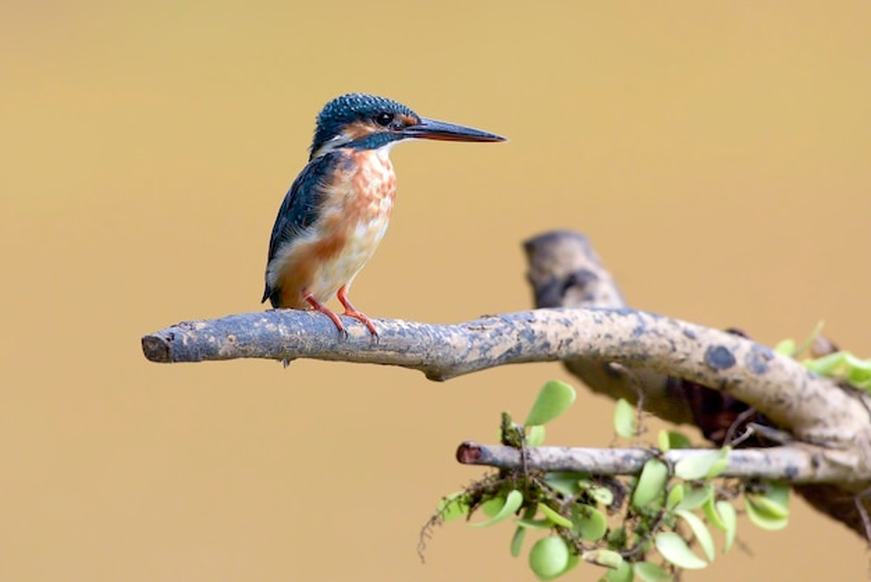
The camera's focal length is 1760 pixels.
* **the spot at x=662, y=400 depth beyond the twig at x=635, y=461:** 11.8 cm
* **the tree branch at x=537, y=343 observed depth:** 67.6 cm
* **camera range to the kingfisher at x=345, y=202:** 64.1 cm
* **viewer distance to the spot at x=315, y=208:** 64.2 cm
* **farthest of the spot at x=304, y=229 and the spot at x=784, y=430:** the spot at x=784, y=430
* **dist the tree branch at x=537, y=343 to the twig at x=635, y=461:** 6.2 cm
* **Euclidean distance the kingfisher at x=345, y=202 to the spot at x=784, y=430:** 25.2 cm
